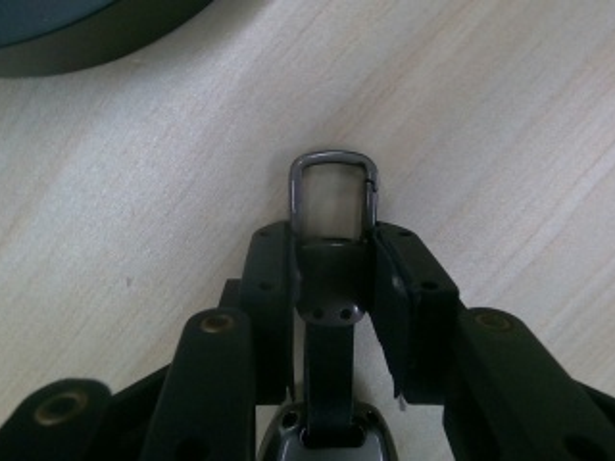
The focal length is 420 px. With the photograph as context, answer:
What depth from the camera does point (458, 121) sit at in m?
0.105

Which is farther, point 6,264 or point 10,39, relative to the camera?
point 6,264

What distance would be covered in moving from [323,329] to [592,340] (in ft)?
0.288

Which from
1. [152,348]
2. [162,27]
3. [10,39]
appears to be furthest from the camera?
[152,348]

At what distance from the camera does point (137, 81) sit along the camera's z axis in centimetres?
9.5

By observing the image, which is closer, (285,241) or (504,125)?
(285,241)

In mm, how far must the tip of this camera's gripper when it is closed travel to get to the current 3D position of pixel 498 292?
49

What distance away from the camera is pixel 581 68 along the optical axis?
0.105m

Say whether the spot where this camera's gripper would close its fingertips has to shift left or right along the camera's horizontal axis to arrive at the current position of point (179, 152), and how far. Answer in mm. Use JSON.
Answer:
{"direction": "left", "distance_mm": 37}

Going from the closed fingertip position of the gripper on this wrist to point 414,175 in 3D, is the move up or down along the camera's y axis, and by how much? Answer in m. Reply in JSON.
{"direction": "up", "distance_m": 0.020}

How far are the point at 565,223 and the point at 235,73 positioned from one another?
0.095m

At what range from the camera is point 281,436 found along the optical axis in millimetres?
90

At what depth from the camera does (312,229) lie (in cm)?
10.0

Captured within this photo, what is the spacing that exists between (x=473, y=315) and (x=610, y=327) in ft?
0.260

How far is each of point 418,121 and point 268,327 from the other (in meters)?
0.064

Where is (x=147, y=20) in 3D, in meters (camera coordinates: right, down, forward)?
(-0.032, -0.041, 0.080)

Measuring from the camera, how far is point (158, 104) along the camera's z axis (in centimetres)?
9.7

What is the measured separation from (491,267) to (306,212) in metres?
0.055

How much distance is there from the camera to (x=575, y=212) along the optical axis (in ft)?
0.376

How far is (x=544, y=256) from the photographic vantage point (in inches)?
4.59

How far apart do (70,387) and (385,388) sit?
87 mm

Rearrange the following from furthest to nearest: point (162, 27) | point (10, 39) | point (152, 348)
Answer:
point (152, 348) → point (162, 27) → point (10, 39)

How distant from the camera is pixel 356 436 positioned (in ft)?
0.300

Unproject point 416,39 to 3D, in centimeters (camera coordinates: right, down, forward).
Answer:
(2.6, -4.6, 10.0)

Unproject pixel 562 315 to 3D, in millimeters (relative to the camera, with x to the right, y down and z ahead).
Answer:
(73, 25, 121)

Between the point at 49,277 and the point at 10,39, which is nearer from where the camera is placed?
the point at 10,39

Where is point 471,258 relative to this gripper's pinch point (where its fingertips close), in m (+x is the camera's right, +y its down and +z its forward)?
(0.039, 0.001, 0.002)
